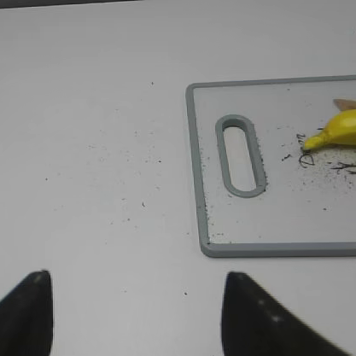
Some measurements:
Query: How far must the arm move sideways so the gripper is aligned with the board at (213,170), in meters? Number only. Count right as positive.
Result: 0.079
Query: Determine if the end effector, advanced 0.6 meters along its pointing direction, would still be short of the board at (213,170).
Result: No
